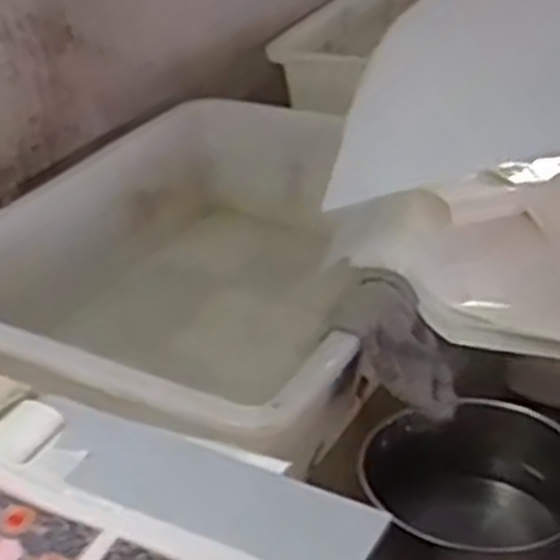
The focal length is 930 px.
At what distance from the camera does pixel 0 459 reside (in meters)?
0.532

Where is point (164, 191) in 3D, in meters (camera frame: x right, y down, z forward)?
(-0.124, -0.094, 0.991)

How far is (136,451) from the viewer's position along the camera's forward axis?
0.567 metres

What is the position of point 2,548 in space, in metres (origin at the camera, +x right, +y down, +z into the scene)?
(-0.148, 0.143, 0.477)

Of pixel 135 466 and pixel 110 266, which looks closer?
pixel 135 466

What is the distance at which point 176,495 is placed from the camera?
0.545 meters

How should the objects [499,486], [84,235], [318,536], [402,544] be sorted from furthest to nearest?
[84,235] → [499,486] → [402,544] → [318,536]

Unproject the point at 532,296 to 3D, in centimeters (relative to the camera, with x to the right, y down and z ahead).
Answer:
(19.4, 1.4, 73.6)

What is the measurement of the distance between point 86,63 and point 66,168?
4.35 inches

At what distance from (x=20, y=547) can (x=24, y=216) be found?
0.467 meters

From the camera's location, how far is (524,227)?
752mm

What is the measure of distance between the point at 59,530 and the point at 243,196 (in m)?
0.603

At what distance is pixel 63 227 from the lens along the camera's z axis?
0.913 meters

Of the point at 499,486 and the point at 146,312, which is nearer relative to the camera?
the point at 499,486

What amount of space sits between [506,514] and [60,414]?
31.0 cm

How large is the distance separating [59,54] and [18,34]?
0.063 m

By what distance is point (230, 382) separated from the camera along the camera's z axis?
81.3 cm

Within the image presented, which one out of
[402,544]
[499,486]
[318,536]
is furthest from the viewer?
[499,486]

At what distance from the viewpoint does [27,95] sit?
33.95 inches

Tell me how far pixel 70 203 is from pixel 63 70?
129 mm

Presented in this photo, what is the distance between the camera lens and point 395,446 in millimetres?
666

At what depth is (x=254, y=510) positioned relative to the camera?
20.89 inches

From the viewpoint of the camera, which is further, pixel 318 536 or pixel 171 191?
pixel 171 191
